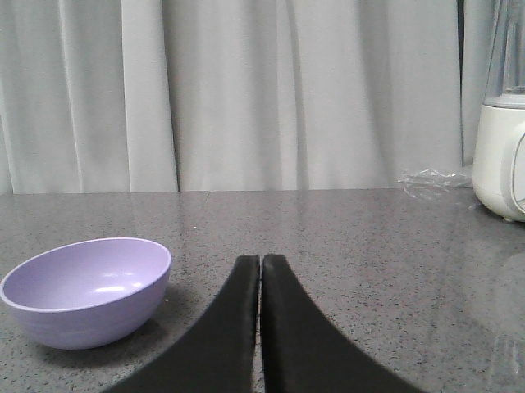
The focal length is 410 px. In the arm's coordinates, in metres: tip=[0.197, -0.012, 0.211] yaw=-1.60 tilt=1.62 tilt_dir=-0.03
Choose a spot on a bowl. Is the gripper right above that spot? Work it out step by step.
Bowl: pixel (80, 295)
Spot straight below the gripper: below the picture
Offset right in the picture ≈ -0.171 m
Offset up in the picture ≈ 0.230 m
Picture right, in the arm's axes = (cos(yaw), sin(yaw)) = (cos(-1.60), sin(-1.60)) = (-0.029, -1.000)
Picture up, in the arm's axes = (-sin(yaw), cos(yaw)) = (1.000, -0.029)
Move = offset right × picture right + offset up × picture up = -0.171 × (-0.029, -1.000) + 0.230 × (1.000, -0.029) = (0.235, 0.164) m
New position = tip + move = (0.197, -0.012) + (0.235, 0.164) = (0.432, 0.152) m
Distance to move = √(0.235² + 0.164²) = 0.287 m
Lined up (within 0.02 m)? 0.287 ≥ 0.02, so no
